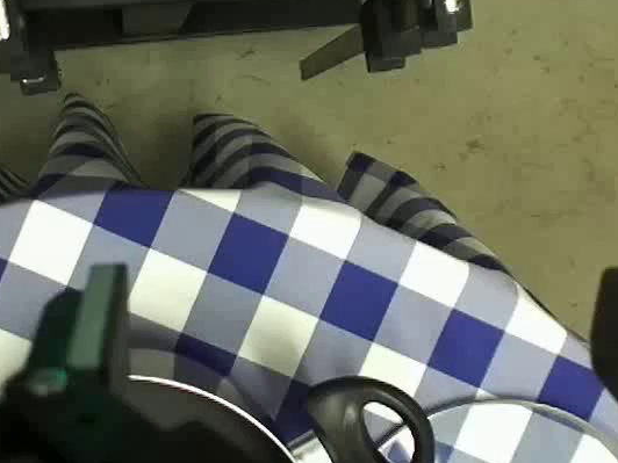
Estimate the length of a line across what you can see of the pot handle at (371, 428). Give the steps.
Actual size ≈ 7.4 cm
Endpoints: (314, 424), (432, 433)
Apparent size = √((432 - 314)² + (433 - 424)²) = 118 px
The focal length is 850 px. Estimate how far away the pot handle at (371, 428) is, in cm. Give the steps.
Distance = focal length · actual size / apparent size = 850 · 7.4 / 118 = 53.3 cm
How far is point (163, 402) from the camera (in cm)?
48.4
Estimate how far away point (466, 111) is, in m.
1.388
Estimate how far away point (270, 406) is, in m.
0.589
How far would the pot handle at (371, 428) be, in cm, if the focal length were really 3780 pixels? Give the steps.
Distance = focal length · actual size / apparent size = 3780 · 7.4 / 118 = 237.1 cm
